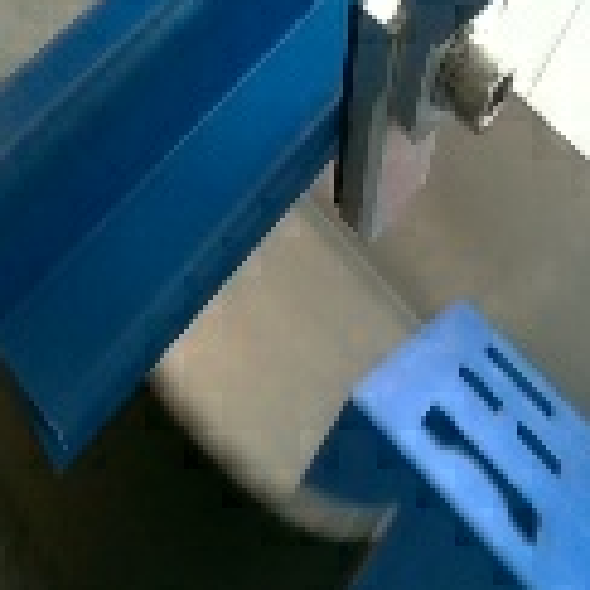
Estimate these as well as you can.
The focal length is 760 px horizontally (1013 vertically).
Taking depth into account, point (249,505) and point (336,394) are 23.5 cm apart.
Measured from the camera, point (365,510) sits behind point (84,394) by 16.7 cm.
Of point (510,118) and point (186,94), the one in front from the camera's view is point (186,94).
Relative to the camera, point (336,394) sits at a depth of 39.7 cm.
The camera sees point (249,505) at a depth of 16.4 cm.
